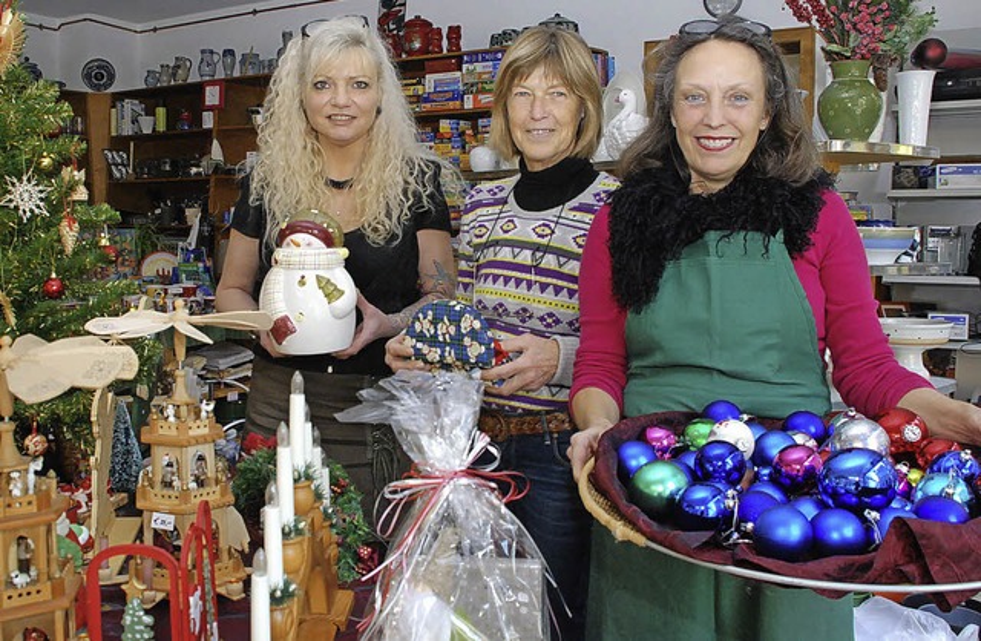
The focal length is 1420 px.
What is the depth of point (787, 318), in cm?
180.1
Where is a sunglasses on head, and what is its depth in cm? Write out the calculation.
Position in the image: (719, 25)
Opposite edges: (678, 29), (771, 31)
Size in the image = √((771 - 678)² + (31 - 29)²) = 93 px
Physical size ≈ 12.2 cm
Depth = focal length · physical size / size in the image = 1420 · 12.2 / 93 = 186.3 cm
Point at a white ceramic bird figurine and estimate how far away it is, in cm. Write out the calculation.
Position in the image: (623, 124)
Opposite edges: (612, 158), (635, 94)
Size in the image = √((635 - 612)² + (158 - 94)²) = 68 px
Physical size ≈ 14.4 cm
Depth = focal length · physical size / size in the image = 1420 · 14.4 / 68 = 300.7 cm
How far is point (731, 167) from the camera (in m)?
1.83
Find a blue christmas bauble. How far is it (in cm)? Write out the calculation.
Position in the image: (857, 480)
Opposite edges: (817, 479), (895, 480)
Size in the image = √((895 - 817)² + (480 - 479)²) = 78 px
Physical size ≈ 8.4 cm
Depth = focal length · physical size / size in the image = 1420 · 8.4 / 78 = 152.9 cm
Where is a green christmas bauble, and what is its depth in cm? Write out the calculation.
Position in the image: (658, 488)
Opposite edges: (641, 508), (678, 463)
Size in the image = √((678 - 641)² + (508 - 463)²) = 58 px
Physical size ≈ 6.3 cm
Depth = focal length · physical size / size in the image = 1420 · 6.3 / 58 = 154.2 cm
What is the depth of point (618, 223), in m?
1.90
